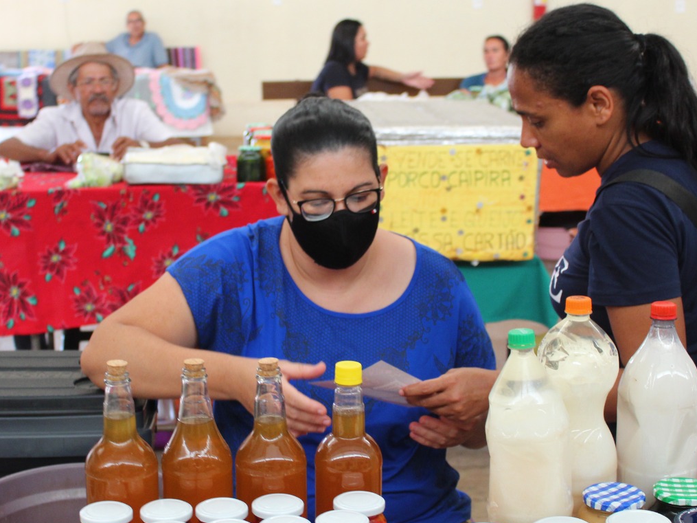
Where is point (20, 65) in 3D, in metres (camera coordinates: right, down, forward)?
(-3.61, -2.15, 10.71)

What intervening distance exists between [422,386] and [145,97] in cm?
828

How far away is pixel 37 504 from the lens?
2039mm

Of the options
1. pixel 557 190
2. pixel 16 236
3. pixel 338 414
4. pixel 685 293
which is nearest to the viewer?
pixel 338 414

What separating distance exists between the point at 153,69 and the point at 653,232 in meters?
8.97

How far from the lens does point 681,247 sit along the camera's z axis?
1720 mm

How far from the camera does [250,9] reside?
11137mm

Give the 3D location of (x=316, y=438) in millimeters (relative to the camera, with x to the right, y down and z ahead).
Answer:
(-62, 344, 1903)

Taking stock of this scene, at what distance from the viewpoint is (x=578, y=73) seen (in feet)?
5.85

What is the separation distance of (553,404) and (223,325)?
0.81 meters

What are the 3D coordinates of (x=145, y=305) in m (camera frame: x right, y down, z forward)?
(-0.39, 0.08, 1.88)

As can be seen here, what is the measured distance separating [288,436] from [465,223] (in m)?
2.77

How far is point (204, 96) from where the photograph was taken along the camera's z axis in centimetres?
965

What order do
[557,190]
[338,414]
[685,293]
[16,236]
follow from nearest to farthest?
[338,414]
[685,293]
[16,236]
[557,190]

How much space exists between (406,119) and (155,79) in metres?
5.80

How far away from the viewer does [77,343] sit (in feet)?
13.9

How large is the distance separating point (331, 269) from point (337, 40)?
21.5ft

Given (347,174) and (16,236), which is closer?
(347,174)

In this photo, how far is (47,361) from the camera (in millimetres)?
2382

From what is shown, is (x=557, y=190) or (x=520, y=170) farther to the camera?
(x=557, y=190)

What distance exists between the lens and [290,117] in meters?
1.90

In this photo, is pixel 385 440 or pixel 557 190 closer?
pixel 385 440

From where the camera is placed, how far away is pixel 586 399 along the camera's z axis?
138 cm
